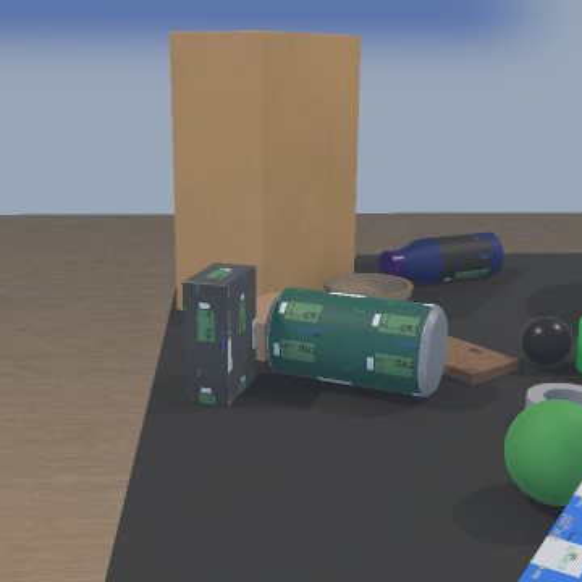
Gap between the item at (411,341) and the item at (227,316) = 0.009 metres
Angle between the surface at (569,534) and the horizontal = 0°
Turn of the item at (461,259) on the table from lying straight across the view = 26°
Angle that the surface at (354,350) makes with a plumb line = 7°
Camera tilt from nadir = 75°
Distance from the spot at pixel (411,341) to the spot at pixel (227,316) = 0.126 metres
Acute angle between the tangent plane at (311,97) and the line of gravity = 0°
